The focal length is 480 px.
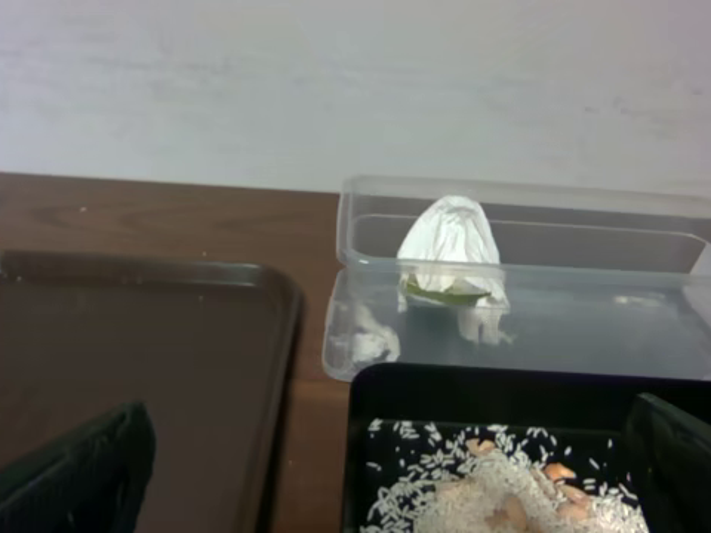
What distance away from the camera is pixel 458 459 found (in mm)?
281

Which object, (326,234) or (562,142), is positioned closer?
(326,234)

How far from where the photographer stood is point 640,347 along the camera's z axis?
13.06 inches

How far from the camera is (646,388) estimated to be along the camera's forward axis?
290 millimetres

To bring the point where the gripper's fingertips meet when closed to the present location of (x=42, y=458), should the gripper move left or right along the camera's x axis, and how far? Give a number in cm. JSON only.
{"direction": "left", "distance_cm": 5.0}

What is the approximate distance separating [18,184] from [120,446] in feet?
2.039

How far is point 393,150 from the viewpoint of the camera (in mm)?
575

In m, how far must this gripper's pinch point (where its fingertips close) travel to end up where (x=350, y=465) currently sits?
0.192

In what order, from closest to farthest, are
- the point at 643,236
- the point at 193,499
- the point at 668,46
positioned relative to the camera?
the point at 193,499 < the point at 643,236 < the point at 668,46

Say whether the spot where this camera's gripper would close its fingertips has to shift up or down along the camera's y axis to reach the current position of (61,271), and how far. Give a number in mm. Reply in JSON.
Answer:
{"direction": "up", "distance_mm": 30}

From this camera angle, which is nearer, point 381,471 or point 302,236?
point 381,471

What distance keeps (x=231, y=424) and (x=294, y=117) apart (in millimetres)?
378

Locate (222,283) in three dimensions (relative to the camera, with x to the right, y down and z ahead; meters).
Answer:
(-0.114, 0.015, 0.422)

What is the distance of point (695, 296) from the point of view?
0.302 m

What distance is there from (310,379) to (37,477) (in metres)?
0.272

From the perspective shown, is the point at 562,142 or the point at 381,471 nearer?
the point at 381,471

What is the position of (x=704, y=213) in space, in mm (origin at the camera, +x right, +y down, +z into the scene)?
(287, -43, 379)

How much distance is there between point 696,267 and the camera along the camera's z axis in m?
0.397

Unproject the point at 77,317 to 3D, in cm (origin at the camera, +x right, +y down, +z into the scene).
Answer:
(-21.1, 3.9, 37.5)

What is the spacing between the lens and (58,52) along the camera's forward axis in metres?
0.538

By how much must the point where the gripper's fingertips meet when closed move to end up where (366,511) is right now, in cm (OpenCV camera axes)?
(0.2, 9.5, 15.8)

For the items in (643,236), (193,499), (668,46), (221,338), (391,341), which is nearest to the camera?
(193,499)

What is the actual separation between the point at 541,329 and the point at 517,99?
0.327m

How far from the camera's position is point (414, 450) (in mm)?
287

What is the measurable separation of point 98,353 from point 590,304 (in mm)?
336

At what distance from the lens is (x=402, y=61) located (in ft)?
1.714

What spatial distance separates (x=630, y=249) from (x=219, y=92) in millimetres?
460
